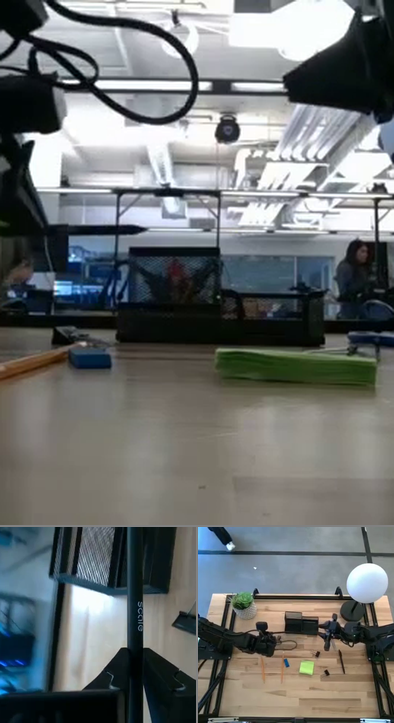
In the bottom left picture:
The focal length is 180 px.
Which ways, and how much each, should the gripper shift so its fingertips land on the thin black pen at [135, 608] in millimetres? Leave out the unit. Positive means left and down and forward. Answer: [4, -32, -5]
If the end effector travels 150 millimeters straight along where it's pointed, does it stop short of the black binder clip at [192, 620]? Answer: Nope
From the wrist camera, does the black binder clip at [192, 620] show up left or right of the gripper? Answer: right
